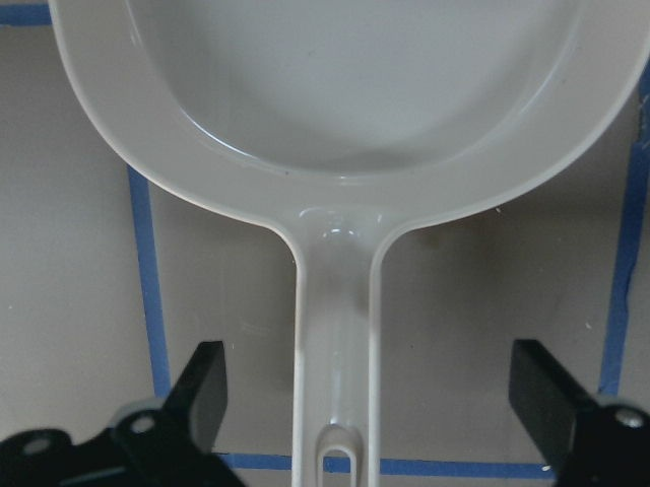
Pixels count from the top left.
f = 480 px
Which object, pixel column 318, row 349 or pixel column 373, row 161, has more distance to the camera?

Pixel column 373, row 161.

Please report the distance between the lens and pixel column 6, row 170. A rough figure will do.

Depth: 24 cm.

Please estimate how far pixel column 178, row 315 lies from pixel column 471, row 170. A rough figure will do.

Around 16 cm.

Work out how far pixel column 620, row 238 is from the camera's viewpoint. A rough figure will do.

Around 23 cm.

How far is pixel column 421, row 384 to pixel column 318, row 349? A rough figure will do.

About 10 cm apart.

